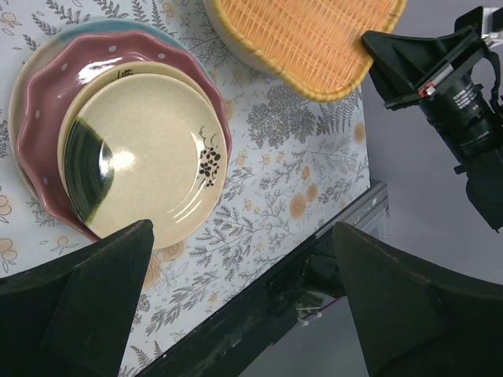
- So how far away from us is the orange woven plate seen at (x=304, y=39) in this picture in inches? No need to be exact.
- 13 inches
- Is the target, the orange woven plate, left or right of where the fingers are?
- right
